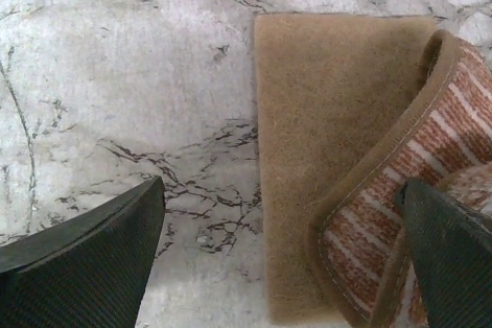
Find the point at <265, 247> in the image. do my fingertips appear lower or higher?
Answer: higher
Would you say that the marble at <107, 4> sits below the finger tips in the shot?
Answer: no
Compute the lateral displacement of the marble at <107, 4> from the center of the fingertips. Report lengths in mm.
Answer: 90 mm to the left
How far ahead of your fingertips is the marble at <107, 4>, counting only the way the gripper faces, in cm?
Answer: about 10.9 cm
